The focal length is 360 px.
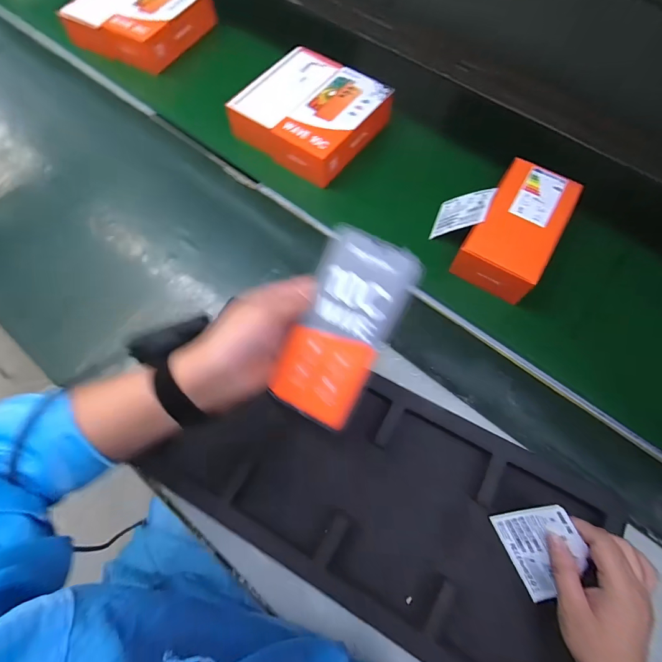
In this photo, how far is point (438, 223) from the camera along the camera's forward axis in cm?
53.1

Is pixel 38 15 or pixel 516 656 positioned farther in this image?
pixel 38 15

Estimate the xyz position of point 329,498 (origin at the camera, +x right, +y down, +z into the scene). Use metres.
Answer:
(-0.002, 0.183, 0.394)

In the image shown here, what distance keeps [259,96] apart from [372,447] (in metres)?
0.550

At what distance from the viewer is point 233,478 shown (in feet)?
1.289

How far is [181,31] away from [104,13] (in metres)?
0.131

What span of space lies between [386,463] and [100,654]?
0.283 m

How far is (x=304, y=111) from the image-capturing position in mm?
553

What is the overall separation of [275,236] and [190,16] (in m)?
0.519

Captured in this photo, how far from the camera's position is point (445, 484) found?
0.377m

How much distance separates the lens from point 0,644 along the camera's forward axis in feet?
0.489

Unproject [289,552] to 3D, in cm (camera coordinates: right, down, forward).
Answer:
(-4.2, 22.2, 36.0)

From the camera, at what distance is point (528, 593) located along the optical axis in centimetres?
34.9

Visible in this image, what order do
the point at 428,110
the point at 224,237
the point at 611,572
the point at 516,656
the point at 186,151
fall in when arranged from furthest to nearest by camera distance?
the point at 428,110
the point at 186,151
the point at 224,237
the point at 516,656
the point at 611,572

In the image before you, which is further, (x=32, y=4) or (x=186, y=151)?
(x=32, y=4)

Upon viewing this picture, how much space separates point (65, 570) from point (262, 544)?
175mm

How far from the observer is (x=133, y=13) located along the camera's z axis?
65.3 centimetres

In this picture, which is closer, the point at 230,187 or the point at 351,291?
the point at 351,291

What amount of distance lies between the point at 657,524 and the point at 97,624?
1.601 ft

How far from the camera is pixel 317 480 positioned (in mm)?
403

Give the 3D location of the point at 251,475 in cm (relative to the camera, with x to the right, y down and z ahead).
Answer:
(-8.8, 15.9, 39.6)

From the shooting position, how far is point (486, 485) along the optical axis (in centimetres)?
37.5

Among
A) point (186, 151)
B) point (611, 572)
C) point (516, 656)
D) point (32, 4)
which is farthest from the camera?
point (32, 4)
